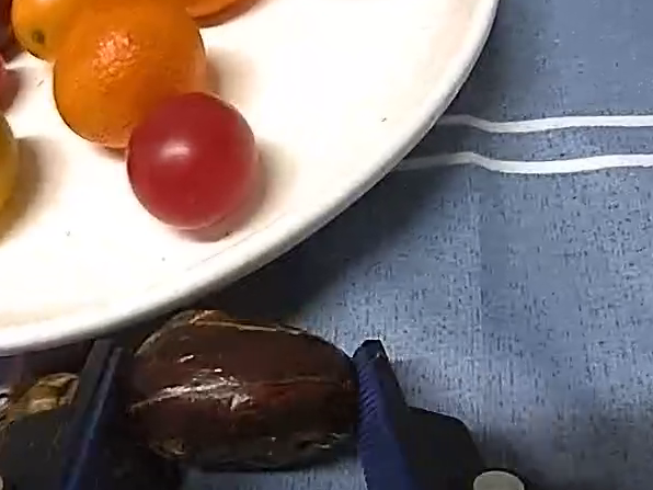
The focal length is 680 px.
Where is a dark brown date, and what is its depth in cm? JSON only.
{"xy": [238, 394], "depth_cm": 10.6}
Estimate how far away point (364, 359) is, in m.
0.117
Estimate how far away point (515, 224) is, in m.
0.148
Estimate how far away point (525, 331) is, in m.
0.131
